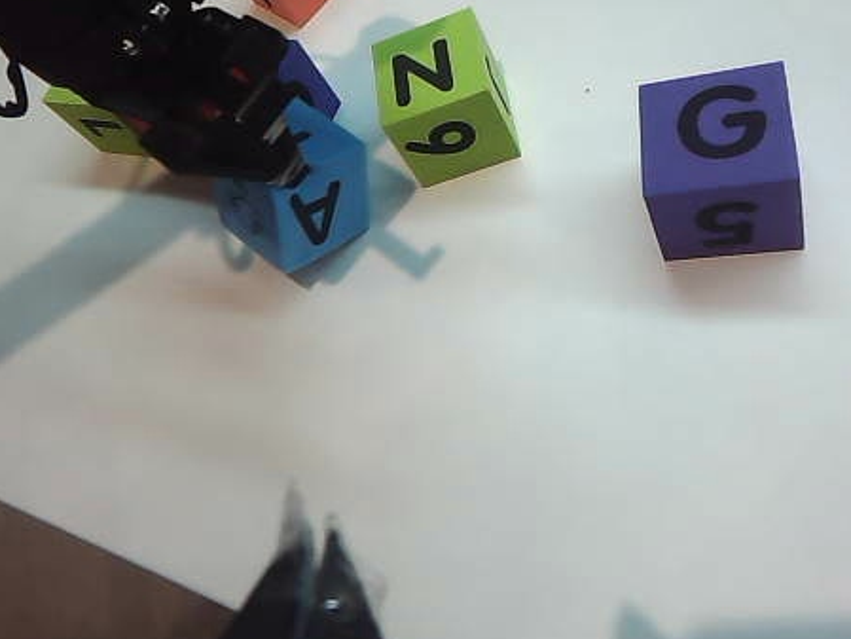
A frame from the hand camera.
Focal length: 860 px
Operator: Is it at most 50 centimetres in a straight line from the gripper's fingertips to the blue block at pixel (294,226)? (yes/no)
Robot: yes
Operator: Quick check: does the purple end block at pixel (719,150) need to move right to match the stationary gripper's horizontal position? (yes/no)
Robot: no
